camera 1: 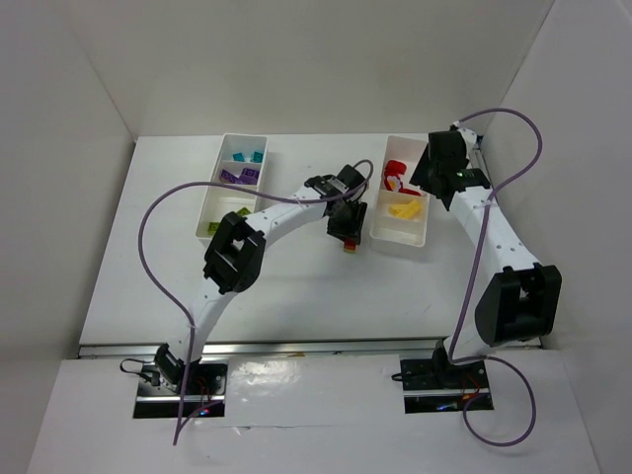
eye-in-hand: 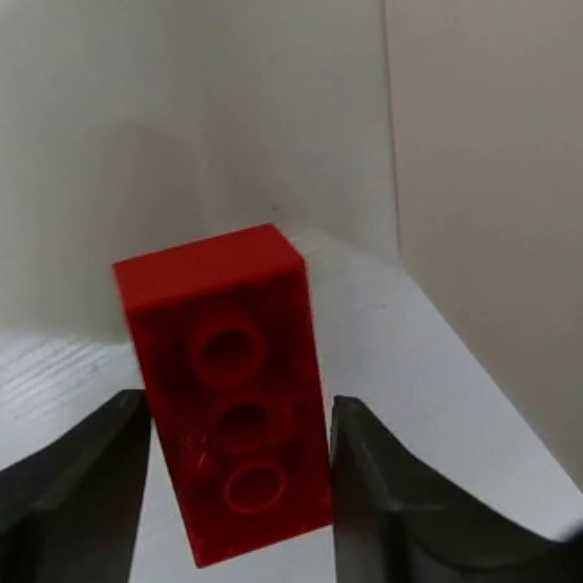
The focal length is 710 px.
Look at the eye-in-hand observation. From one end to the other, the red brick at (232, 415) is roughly 64 mm.
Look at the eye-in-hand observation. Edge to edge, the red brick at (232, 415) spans 32 mm.
